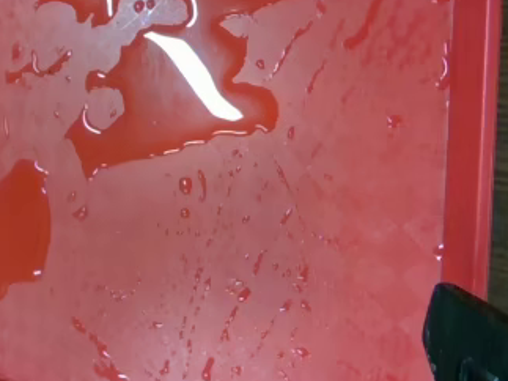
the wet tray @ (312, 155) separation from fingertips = 4.6 in
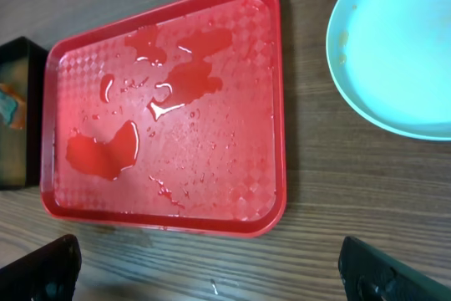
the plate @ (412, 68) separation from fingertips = 10.5 in
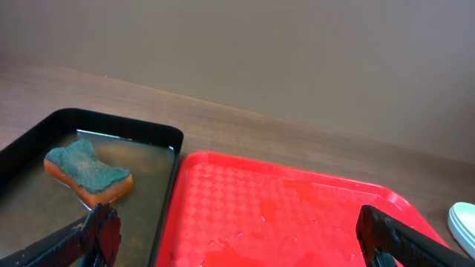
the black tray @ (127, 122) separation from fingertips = 12.9 in
